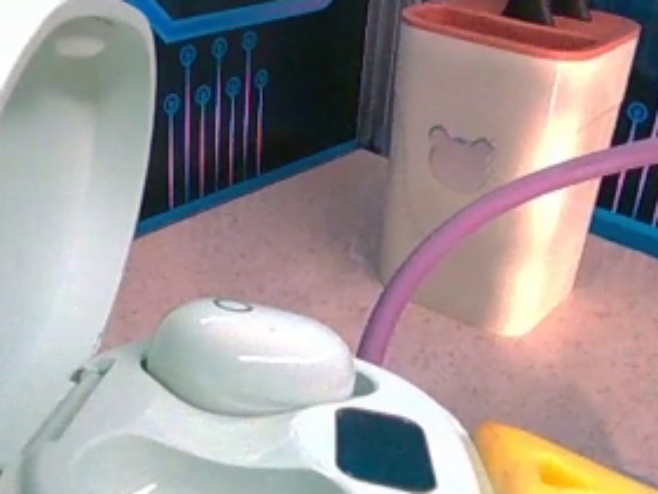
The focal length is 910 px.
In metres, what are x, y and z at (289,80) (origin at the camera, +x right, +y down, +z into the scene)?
(-0.038, -0.157, 0.854)

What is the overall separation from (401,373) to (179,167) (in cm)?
29.7

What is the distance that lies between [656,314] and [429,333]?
17.5cm

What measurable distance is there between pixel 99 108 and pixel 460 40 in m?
0.501

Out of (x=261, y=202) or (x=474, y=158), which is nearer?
(x=474, y=158)

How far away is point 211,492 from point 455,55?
1.728 ft

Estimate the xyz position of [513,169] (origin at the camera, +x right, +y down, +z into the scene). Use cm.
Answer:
(11.5, -5.0, 58.5)

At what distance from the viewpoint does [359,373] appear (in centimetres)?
9.5

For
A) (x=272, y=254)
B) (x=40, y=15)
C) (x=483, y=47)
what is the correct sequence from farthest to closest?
(x=272, y=254)
(x=483, y=47)
(x=40, y=15)

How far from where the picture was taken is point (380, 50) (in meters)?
0.926

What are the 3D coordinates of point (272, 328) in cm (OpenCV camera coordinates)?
(-0.6, 0.8, 8.8)

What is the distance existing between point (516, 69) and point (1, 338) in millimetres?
507

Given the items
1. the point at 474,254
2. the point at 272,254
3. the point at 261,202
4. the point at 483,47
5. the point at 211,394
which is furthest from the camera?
the point at 261,202

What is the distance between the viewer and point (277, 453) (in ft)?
0.246

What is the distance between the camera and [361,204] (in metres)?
0.806

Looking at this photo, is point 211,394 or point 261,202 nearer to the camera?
point 211,394

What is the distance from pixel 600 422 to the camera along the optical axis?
1.868 ft

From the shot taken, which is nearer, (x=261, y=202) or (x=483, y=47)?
(x=483, y=47)

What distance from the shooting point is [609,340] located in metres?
0.652

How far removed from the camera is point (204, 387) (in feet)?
0.271

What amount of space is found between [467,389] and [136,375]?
0.517 meters

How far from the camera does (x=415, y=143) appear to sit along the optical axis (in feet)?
2.029

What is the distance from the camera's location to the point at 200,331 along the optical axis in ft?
0.279
